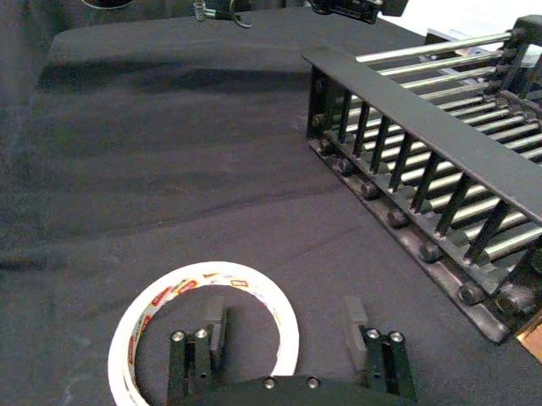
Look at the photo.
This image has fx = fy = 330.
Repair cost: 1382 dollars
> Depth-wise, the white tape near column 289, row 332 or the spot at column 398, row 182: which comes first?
white tape near column 289, row 332
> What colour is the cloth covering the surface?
Black or dark grey
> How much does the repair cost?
1382 dollars
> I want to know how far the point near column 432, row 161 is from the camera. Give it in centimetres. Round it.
18
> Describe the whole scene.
A robot gripper with two dark fingers reaches in from the bottom of the view, with a ring-shaped roll of tape beside it on a dark cloth. To the right is a black rack with a row of shiny metal rods. A few dark objects are partly visible along the top edge.
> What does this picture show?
It shows a gripper's view of a dark cloth-covered surface with a ring-shaped roll and a rack of metal rods on it.
